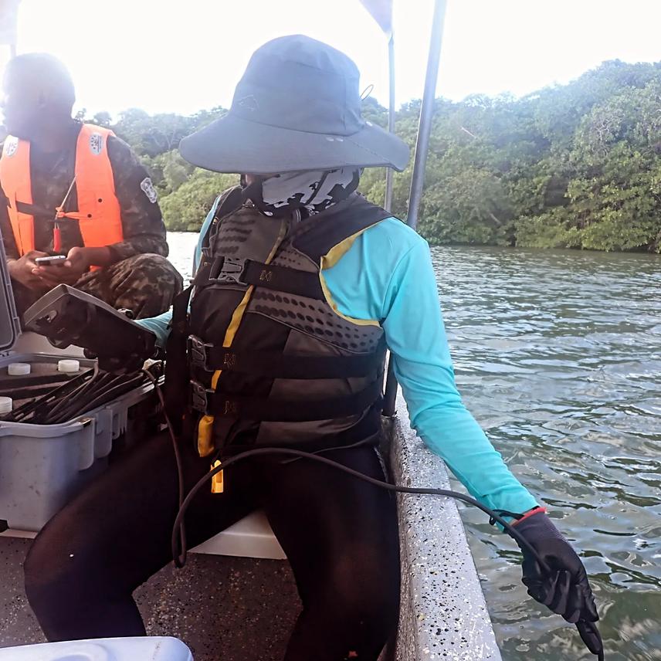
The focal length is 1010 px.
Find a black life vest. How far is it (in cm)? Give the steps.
Location: (275, 335)
Edge pixels: (272, 444), (277, 219)
Apparent span = sqrt((277 - 272)**2 + (444 - 219)**2) = 225 px
True span ~ 41.8 cm
Depth = focal length * true span / apparent span = 1010 * 41.8 / 225 = 187.6 cm
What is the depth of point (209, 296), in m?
1.926
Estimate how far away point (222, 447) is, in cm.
189.7
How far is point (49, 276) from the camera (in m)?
2.684
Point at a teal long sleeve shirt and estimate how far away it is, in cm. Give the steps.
Location: (415, 352)
Edge pixels: (211, 213), (517, 510)
Apparent span = sqrt((517 - 211)**2 + (510 - 213)**2) = 426 px
True span ~ 78.3 cm
Depth = focal length * true span / apparent span = 1010 * 78.3 / 426 = 185.6 cm
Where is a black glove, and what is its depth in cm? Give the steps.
Location: (561, 573)
Edge pixels: (527, 517), (584, 639)
Apparent span = sqrt((584 - 527)**2 + (639 - 517)**2) = 135 px
True span ~ 22.0 cm
Depth = focal length * true span / apparent span = 1010 * 22.0 / 135 = 164.6 cm
